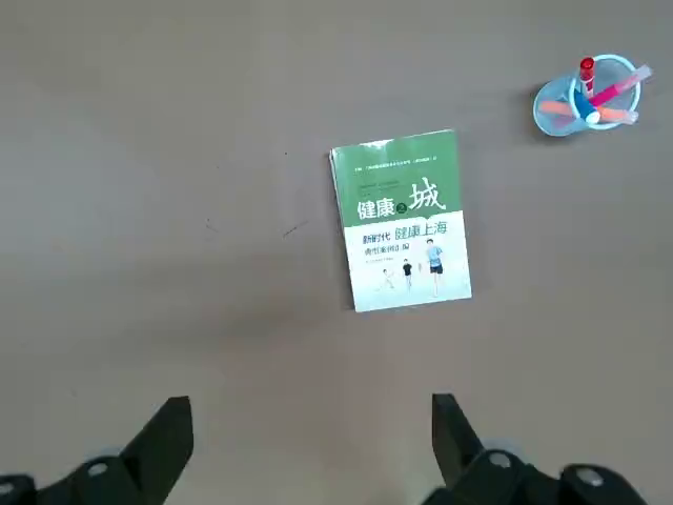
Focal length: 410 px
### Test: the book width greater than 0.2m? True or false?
false

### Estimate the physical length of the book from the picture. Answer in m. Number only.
0.239

